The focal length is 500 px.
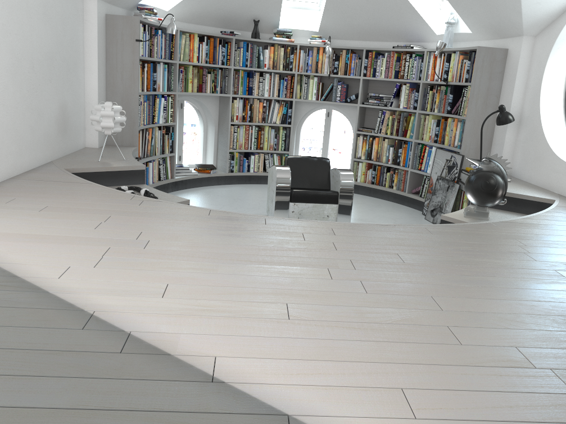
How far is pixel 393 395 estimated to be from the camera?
4.61ft

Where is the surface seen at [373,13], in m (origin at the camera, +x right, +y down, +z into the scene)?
(1.20, -2.63, 6.50)

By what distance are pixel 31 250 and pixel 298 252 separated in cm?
123

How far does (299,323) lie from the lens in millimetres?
1776

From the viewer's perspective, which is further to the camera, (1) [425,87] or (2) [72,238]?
(1) [425,87]

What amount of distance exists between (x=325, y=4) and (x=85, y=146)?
3.63 metres

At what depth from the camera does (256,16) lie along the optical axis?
6.77 m

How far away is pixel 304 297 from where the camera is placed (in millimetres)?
1985

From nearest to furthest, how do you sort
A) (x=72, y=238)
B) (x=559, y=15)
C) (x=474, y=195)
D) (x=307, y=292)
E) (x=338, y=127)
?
(x=307, y=292) < (x=72, y=238) < (x=474, y=195) < (x=559, y=15) < (x=338, y=127)

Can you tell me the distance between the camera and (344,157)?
3237cm

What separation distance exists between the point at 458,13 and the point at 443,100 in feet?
3.30

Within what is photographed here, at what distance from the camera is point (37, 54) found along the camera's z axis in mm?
3875

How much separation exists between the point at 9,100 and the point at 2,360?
2.63 meters

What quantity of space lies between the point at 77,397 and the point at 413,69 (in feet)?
19.8

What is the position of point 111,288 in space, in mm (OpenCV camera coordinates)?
(-663, 294, 1932)

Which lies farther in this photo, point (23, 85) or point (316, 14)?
point (316, 14)

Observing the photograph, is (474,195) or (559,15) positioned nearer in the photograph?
(474,195)

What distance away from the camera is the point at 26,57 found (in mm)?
3687

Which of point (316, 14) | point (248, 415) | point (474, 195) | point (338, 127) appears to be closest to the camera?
point (248, 415)

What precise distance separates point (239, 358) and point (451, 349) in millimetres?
713

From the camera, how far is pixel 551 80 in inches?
196

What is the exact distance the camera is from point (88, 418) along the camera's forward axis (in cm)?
122

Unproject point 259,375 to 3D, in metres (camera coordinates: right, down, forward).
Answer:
(-0.07, 0.47, 1.45)
